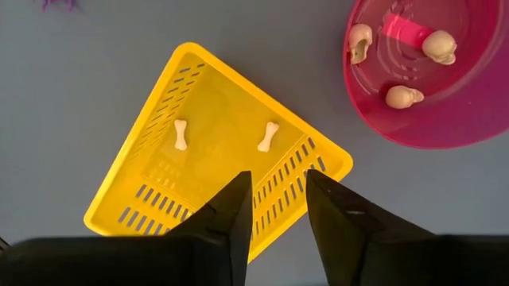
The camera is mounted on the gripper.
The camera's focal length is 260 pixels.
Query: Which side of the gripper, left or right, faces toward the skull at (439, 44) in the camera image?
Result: right
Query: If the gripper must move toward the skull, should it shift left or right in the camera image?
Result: right
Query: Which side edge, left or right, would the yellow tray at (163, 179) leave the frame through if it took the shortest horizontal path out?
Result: left
